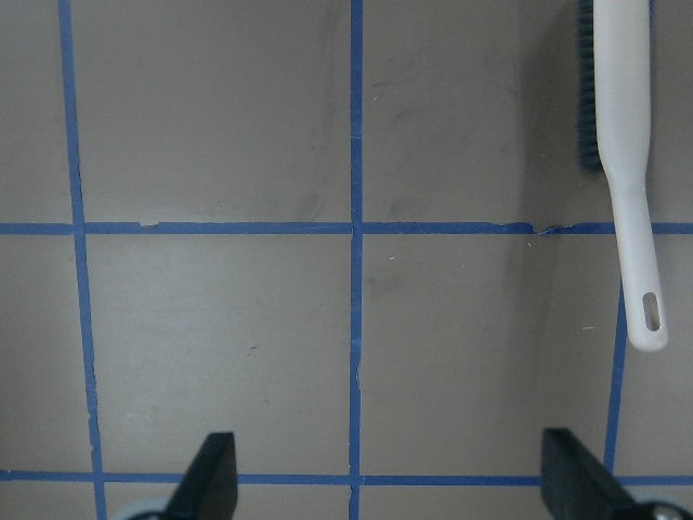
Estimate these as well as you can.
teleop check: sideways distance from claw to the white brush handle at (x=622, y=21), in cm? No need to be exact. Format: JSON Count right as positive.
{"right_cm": 18}
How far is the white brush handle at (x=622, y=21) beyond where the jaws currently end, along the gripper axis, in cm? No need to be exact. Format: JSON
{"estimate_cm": 22}
